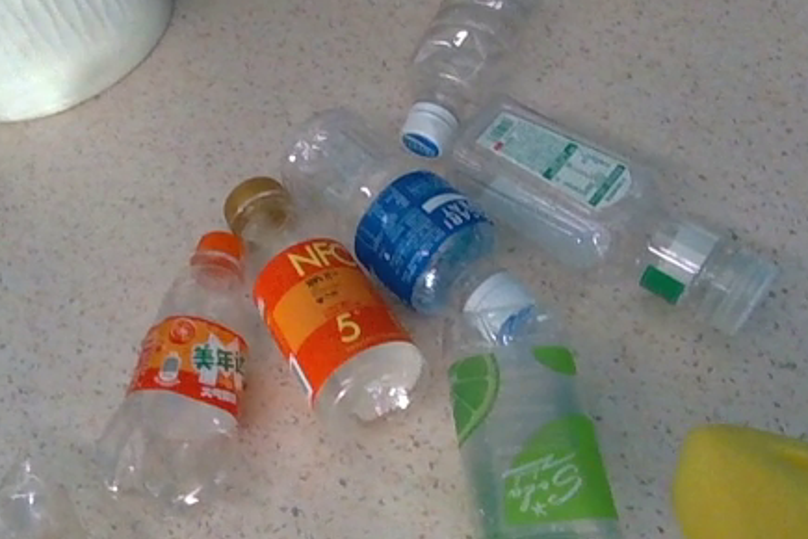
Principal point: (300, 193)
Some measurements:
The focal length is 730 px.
Please determine the vector pointing from the gripper's fingertips to the smaller orange bottle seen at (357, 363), with components in millimeters along the camera axes (x right, y up, z forward).
(24, -41, 231)

If the camera's axes are x right, y up, z forward, what are the coordinates of the green label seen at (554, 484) relative to the camera, in millimeters?
(98, -112, 278)

